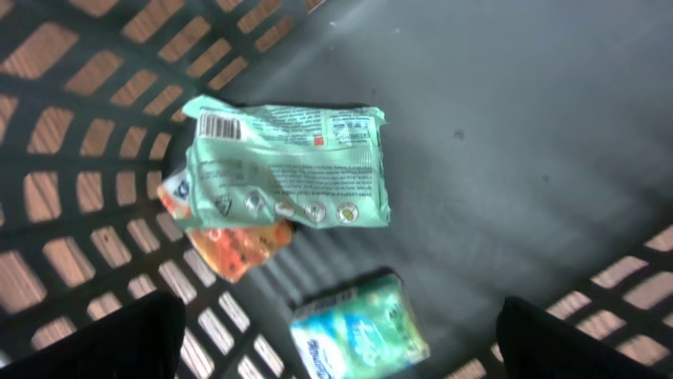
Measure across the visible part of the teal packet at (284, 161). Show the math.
Actual span ≈ 10.9 cm
Edge pixels: (187, 162), (380, 161)
Span in pixels = √((380 − 187)² + (162 − 161)²) = 193 px
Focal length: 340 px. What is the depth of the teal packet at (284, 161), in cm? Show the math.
Distance from the camera = focal length × actual span ÷ span in pixels = 340 × 10.9 ÷ 193 = 19.2 cm
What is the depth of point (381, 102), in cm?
22.3
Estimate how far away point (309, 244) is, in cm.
23.4
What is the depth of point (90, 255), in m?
0.16
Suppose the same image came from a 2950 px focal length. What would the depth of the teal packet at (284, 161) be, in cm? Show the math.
Distance from the camera = focal length × actual span ÷ span in pixels = 2950 × 10.9 ÷ 193 = 166.6 cm
